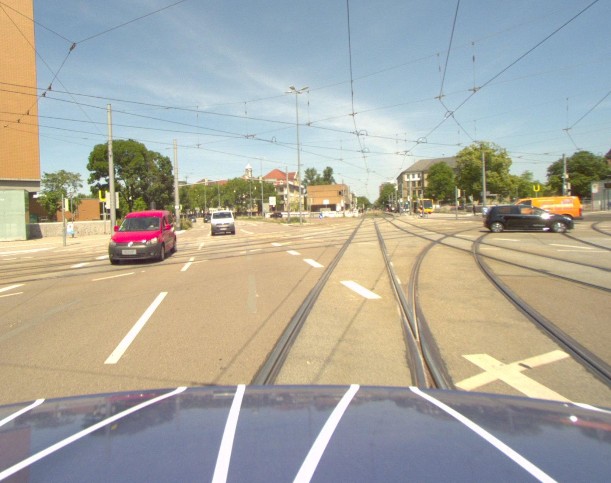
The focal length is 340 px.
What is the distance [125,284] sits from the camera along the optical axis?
7.59 meters

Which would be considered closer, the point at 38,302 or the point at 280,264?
the point at 38,302

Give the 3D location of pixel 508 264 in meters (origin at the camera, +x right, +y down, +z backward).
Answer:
(5.15, 0.54, -10.12)

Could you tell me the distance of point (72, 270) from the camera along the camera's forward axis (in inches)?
391

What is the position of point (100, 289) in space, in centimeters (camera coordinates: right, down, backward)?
(-475, 113, -708)

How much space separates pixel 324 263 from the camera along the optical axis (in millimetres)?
10561

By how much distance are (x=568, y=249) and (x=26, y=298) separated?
52.2 ft

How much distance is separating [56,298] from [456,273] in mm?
9015

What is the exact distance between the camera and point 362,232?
22.2 meters

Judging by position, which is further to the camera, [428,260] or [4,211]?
[4,211]

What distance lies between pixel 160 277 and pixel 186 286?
1905mm

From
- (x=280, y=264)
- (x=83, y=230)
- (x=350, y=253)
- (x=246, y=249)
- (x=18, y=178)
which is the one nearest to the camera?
(x=280, y=264)

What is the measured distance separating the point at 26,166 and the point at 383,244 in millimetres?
51297

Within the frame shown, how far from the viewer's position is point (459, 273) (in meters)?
8.89

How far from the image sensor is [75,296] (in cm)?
634

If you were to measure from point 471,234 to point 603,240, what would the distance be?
15.6 feet

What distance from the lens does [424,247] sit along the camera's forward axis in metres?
14.0

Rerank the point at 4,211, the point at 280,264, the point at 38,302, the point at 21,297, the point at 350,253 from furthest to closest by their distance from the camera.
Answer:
the point at 4,211 → the point at 350,253 → the point at 280,264 → the point at 21,297 → the point at 38,302

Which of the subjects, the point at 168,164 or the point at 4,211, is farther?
the point at 168,164

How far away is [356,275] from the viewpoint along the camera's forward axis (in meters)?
8.69

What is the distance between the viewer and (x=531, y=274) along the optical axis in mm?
8813

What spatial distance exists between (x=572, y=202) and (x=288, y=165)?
26533mm

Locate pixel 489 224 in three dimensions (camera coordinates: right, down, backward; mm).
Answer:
(9516, -1005, -20308)
